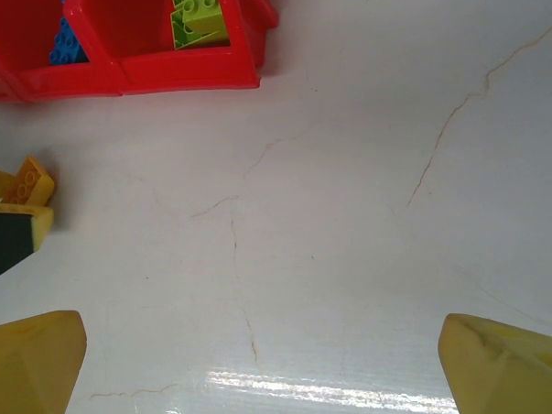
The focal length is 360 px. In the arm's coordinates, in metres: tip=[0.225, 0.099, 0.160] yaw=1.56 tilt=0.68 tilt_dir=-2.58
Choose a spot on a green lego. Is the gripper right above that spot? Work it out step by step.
Green lego: at (202, 13)
Where the gripper would land: (356, 273)
Error right in the image ≈ -0.090 m
Error up in the image ≈ 0.172 m
Image right, in the arm's axes = (cos(yaw), sin(yaw)) = (cos(1.56), sin(1.56)) = (0.011, 1.000)
Image up, in the arm's axes = (-sin(yaw), cos(yaw)) = (-1.000, 0.011)
Move = error right * image right + error up * image up = -0.090 * (0.011, 1.000) + 0.172 * (-1.000, 0.011) = (-0.173, -0.088) m
New position = tip + move = (0.225, 0.099) + (-0.173, -0.088) = (0.052, 0.011) m
Distance to move = sqrt((-0.173)^2 + (-0.088)^2) = 0.194 m
Lined up (within 0.02 m)? 0.194 >= 0.02, so no
